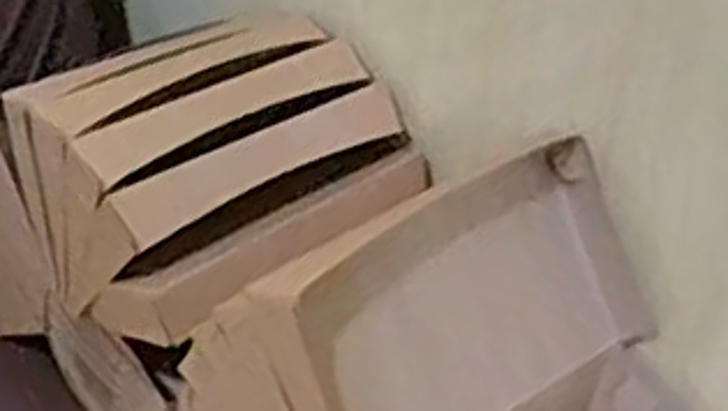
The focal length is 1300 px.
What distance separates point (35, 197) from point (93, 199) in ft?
0.211

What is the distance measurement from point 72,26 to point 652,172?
0.433 m

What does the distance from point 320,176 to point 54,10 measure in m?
0.263

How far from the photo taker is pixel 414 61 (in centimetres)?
69.9

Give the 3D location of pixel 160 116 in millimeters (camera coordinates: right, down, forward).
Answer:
(-102, -45, 649)

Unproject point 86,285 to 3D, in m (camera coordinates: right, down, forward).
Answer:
(-0.142, 0.041, 0.660)

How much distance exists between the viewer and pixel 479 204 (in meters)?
0.613

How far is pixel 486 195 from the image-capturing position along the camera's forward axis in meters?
0.614

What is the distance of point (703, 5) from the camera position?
0.542 metres

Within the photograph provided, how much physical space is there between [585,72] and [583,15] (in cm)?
2.7

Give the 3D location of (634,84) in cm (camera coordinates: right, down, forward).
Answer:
(12.0, -5.4, 58.4)

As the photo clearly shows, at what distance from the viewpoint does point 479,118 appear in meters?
0.673

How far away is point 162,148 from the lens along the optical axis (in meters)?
0.633

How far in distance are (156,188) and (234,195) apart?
44 millimetres

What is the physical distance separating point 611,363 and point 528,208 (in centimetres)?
9.1

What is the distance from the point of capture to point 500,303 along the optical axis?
0.622 metres

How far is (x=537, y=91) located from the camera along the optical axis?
63.4cm

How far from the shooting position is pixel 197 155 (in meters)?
0.637
